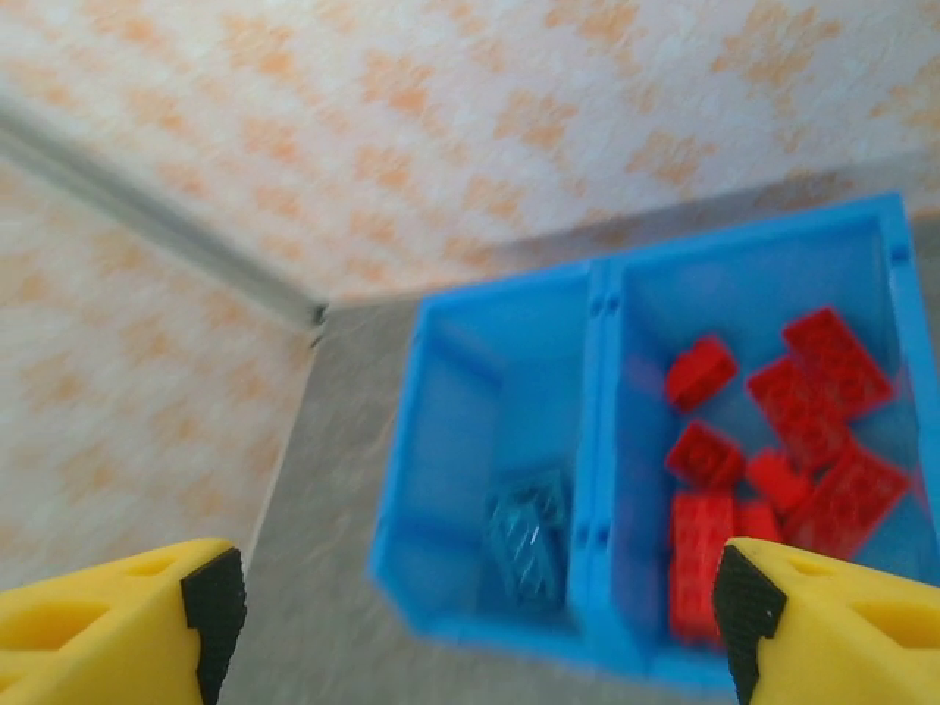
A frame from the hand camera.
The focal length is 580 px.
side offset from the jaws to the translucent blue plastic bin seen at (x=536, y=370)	right by 2 inches
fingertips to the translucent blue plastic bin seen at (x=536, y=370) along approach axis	14 inches
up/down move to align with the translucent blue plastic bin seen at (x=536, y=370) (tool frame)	down by 6 inches
